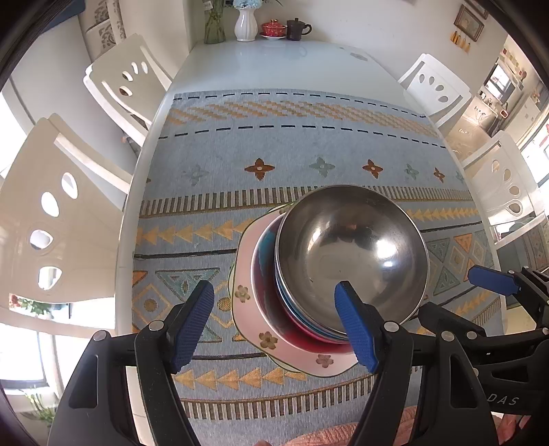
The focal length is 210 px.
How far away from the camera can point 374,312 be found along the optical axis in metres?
0.083

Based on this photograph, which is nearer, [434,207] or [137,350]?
[137,350]

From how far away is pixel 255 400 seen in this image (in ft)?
0.598

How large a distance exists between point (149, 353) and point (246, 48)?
2.792ft

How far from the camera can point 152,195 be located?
0.908ft

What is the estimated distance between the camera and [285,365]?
159mm

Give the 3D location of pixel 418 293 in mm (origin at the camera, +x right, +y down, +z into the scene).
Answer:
(103, 45, 118)

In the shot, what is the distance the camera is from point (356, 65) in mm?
558

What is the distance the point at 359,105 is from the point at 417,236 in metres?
0.423

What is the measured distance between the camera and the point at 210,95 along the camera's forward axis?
1.263ft

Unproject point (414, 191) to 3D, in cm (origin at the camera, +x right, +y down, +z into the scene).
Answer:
(26.2, -6.9, 32.0)

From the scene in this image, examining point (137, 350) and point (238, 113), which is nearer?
point (137, 350)

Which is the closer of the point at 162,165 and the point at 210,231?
the point at 210,231

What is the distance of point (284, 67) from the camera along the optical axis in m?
0.473

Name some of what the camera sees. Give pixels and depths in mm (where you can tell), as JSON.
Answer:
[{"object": "white vase", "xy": [246, 25]}, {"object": "red lidded cup", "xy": [273, 27]}, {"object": "dark mug", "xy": [296, 29]}, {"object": "cloth", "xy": [308, 151], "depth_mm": 331}, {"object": "steel bowl", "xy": [353, 254], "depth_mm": 159}, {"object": "glass vase", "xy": [214, 27]}]

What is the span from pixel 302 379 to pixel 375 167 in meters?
0.347

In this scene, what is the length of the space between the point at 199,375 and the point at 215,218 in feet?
0.654

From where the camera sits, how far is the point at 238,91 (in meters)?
0.395
